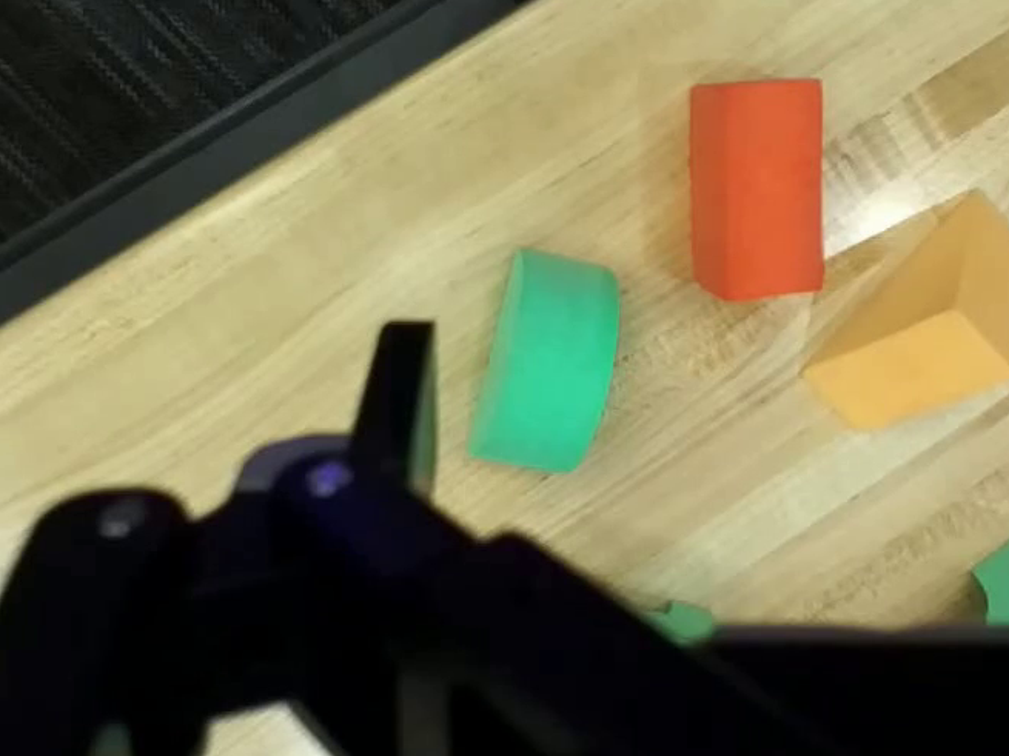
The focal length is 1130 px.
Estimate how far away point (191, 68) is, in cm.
130.3
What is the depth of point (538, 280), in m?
0.40
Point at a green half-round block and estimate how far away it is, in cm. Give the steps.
Pixel: (543, 402)
Opposite edges: (526, 466), (576, 262)
Apparent size = sqrt((576 - 526)^2 + (466 - 262)^2) = 210 px
True size: about 7.4 cm
Distance from the camera = focal length * true size / apparent size = 1130 * 7.4 / 210 = 39.8 cm
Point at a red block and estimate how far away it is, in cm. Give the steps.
Pixel: (755, 117)
Opposite edges: (755, 82), (757, 298)
Apparent size = sqrt((757 - 755)^2 + (298 - 82)^2) = 216 px
True size: about 7.4 cm
Distance from the camera = focal length * true size / apparent size = 1130 * 7.4 / 216 = 38.7 cm
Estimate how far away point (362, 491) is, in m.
0.11
